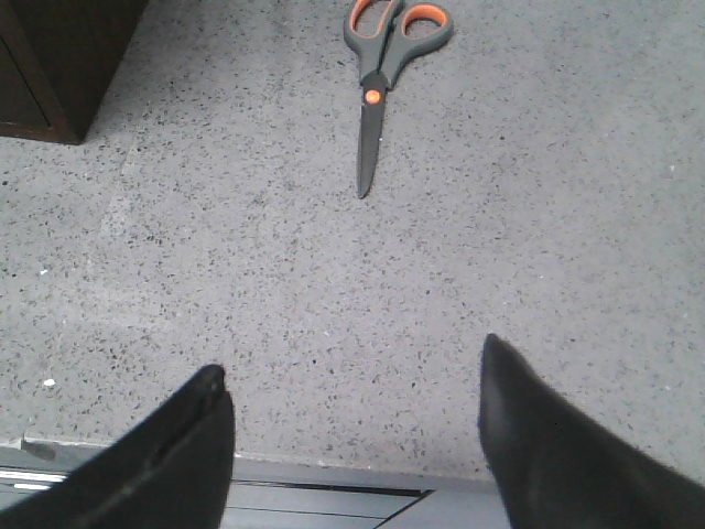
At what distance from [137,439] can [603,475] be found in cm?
6.7

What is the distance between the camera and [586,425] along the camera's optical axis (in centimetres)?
8.4

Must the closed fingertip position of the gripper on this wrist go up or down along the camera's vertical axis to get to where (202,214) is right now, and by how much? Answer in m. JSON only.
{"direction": "up", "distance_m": 0.054}

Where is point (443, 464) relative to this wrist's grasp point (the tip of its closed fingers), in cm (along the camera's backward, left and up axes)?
(-13.9, -4.1, -6.8)

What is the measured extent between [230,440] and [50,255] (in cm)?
23.1

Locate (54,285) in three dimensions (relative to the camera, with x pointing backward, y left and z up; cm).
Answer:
(-28.6, 15.4, -1.8)

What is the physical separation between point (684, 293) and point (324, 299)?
0.21 meters

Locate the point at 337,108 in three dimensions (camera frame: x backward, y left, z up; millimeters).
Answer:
(-367, 8, 97)

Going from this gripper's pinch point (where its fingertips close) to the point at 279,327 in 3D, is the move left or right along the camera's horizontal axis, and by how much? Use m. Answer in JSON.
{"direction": "left", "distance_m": 0.040}

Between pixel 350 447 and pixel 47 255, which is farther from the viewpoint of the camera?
pixel 47 255

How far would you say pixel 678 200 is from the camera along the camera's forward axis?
0.35 meters

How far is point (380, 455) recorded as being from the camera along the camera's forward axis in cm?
25.5

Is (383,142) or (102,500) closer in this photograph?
(102,500)

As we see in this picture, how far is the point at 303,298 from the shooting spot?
293 mm

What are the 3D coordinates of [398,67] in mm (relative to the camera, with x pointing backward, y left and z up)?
(-384, -35, 130)

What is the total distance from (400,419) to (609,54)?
0.33m

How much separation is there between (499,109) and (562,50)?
8.8 cm

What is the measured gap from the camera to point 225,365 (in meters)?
0.27

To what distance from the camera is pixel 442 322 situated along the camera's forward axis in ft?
0.96

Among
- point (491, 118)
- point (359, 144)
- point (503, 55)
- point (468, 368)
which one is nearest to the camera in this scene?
point (468, 368)

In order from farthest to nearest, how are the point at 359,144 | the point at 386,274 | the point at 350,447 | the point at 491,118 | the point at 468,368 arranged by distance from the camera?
the point at 491,118
the point at 359,144
the point at 386,274
the point at 468,368
the point at 350,447

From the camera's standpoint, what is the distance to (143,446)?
81 millimetres

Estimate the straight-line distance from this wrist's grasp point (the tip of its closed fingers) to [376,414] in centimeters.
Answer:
15.6

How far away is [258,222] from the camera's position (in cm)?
31.6

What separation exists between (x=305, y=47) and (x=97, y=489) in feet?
1.22

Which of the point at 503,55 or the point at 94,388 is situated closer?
the point at 94,388

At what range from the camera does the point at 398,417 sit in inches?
10.44
